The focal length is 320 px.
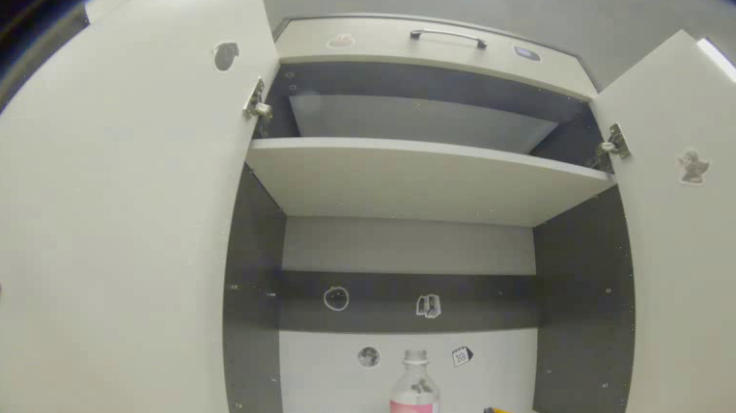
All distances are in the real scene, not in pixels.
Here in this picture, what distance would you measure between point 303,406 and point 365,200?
43.7cm

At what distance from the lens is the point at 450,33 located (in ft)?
1.34

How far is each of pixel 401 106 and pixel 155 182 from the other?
415 mm

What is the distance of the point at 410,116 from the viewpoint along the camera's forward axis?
20.58 inches

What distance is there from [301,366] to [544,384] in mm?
465

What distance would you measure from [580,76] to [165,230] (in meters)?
0.62

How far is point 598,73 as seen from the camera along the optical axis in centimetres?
40.0

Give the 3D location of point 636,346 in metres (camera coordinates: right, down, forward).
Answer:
(0.337, 0.181, 0.238)

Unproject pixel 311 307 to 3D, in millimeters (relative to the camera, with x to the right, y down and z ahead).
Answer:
(-105, 201, 519)

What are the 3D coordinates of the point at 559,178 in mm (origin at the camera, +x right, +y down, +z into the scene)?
(262, -57, 371)

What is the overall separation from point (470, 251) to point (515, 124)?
11.42 inches

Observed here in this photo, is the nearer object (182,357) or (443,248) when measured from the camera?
(182,357)

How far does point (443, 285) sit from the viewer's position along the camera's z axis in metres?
0.54

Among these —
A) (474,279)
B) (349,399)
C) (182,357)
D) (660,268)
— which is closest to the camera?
(182,357)

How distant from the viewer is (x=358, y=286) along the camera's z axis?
1.762ft

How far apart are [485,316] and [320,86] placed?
1.769 feet

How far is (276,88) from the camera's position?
41.0 centimetres

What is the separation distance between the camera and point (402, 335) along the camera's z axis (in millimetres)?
500

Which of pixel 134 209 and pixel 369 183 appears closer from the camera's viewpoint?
pixel 134 209

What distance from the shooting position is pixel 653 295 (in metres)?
0.23

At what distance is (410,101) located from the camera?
482mm

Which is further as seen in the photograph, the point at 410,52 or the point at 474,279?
the point at 474,279

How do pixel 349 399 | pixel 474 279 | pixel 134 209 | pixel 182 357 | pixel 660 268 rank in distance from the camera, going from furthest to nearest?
1. pixel 474 279
2. pixel 349 399
3. pixel 660 268
4. pixel 182 357
5. pixel 134 209
